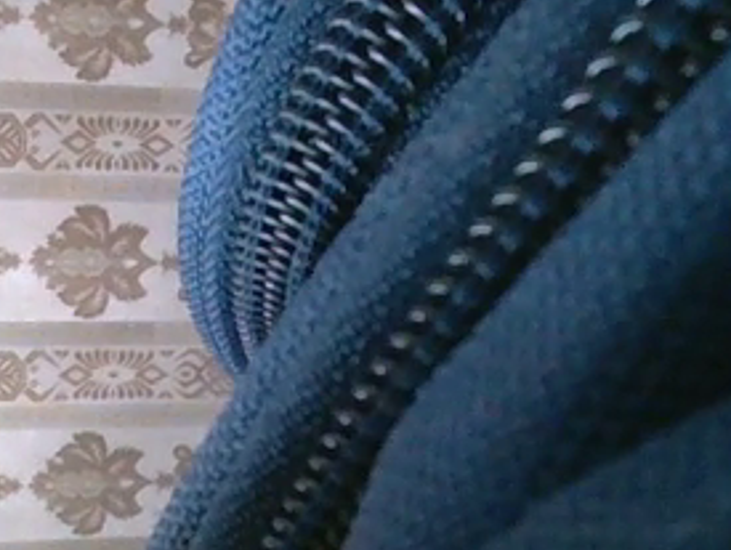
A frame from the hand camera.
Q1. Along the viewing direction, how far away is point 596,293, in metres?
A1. 0.062 m

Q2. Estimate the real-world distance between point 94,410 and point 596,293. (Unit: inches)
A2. 23.6 in

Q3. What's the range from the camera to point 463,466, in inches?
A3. 2.5 in

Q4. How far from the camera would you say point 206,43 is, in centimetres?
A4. 61.1 cm

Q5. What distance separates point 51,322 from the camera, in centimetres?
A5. 61.0 cm

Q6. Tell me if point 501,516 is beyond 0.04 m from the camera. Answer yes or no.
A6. Yes

